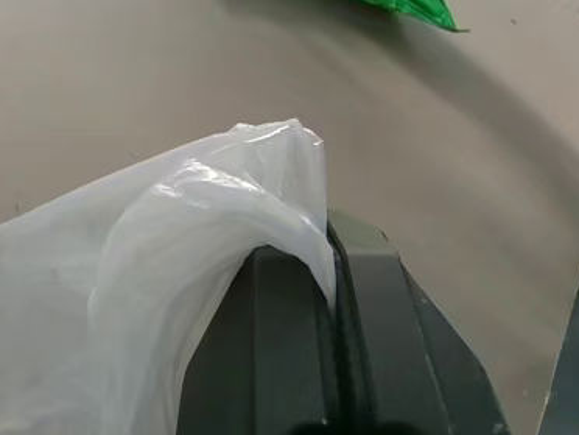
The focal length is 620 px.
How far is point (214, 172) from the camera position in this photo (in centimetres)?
7.6

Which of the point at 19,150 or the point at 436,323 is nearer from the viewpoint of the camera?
the point at 436,323

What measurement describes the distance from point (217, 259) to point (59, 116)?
0.18 meters

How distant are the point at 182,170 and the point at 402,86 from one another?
297mm

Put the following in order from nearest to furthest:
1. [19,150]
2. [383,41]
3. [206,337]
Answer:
1. [206,337]
2. [19,150]
3. [383,41]

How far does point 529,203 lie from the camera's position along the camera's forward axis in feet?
1.11

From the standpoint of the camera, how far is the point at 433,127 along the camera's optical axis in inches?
13.56

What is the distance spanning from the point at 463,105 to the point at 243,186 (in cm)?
32.4

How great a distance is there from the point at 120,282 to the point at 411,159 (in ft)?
0.83

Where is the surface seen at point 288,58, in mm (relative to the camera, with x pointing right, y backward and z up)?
(-1, -322, 84)

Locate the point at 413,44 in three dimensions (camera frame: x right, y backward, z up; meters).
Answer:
(0.078, -0.391, 0.110)

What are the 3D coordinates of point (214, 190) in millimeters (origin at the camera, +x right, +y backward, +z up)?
(-9, -74, 3)

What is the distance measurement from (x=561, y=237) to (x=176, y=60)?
0.21 meters

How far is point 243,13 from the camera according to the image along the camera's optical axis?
0.33 meters

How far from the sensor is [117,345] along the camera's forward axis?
0.269 feet

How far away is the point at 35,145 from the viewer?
0.21 metres

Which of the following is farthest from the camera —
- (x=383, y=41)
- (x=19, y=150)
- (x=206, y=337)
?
(x=383, y=41)

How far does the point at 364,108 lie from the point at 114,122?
0.460 feet

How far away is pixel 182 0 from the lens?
1.016 feet

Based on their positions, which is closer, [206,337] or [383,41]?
[206,337]

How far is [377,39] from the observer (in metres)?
0.38

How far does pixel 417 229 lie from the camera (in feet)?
0.94
